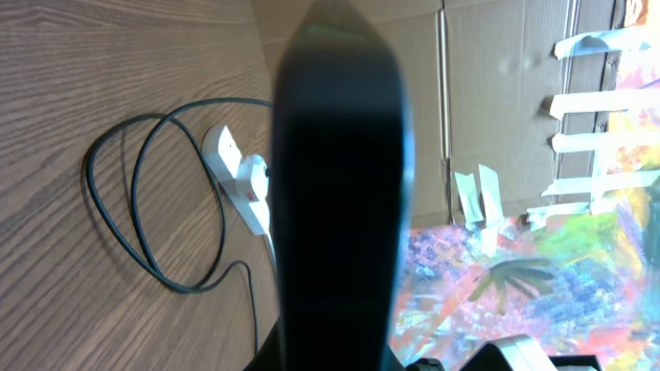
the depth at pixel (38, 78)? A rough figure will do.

Roughly 0.23 m

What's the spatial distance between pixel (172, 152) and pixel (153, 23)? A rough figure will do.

Roughly 0.14 m

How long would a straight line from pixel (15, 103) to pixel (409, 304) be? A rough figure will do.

Roughly 1.23 m

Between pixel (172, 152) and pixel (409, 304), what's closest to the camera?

Pixel (172, 152)

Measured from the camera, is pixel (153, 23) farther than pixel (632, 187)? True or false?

False

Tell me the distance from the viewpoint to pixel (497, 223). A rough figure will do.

Roughly 1.06 m

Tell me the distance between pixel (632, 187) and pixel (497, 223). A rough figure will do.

Roughly 0.40 m

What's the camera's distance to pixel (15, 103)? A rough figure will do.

Roughly 0.21 m

